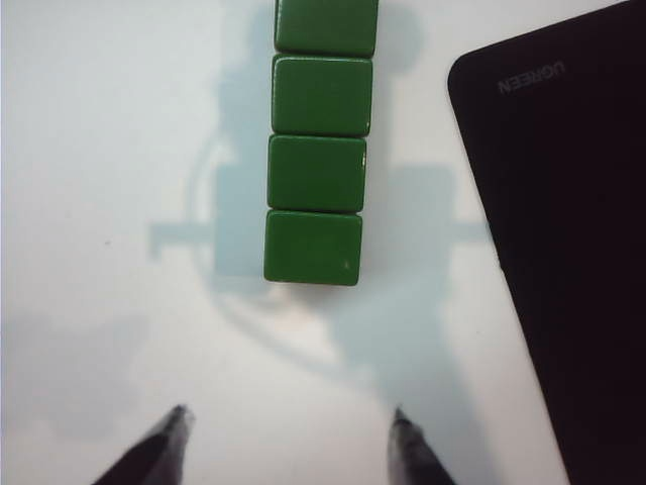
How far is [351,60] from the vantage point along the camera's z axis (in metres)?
0.20

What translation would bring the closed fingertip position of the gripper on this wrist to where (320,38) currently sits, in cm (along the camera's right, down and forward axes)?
(0.5, -12.5, 10.1)

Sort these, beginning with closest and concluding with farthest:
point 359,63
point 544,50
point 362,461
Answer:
point 359,63 < point 544,50 < point 362,461

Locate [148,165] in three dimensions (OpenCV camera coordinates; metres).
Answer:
(-0.097, -0.041, 0.243)

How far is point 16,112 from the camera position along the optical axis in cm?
23.8

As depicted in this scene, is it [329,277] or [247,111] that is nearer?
[329,277]

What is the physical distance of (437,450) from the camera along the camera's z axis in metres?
0.27

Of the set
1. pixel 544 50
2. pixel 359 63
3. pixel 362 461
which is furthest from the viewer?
pixel 362 461

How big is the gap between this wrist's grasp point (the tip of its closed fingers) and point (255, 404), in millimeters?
176

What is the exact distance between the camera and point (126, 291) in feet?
0.82

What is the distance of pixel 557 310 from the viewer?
254 mm

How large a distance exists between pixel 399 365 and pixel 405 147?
12.1cm

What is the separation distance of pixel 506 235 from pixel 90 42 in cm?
24.0

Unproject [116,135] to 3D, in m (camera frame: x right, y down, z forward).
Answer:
(-0.112, -0.056, 0.241)

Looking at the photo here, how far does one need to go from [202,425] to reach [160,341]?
5.4 centimetres

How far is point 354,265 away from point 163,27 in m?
0.16

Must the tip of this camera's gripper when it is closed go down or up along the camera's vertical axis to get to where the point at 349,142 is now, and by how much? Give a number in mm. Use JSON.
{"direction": "up", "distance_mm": 82}

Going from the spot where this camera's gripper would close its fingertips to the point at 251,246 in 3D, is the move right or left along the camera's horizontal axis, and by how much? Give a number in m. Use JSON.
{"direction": "left", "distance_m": 0.034}

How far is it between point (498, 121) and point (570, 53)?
5.1 centimetres

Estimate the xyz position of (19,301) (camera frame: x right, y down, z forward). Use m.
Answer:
(-0.169, 0.031, 0.249)

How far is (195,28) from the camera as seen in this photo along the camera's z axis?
236 millimetres

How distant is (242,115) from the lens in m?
0.24

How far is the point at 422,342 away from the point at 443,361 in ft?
0.05

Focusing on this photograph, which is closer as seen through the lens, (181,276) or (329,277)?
(329,277)

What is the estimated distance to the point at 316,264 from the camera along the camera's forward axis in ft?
0.68

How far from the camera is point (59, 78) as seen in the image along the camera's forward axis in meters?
0.24

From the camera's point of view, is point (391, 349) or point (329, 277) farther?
point (391, 349)
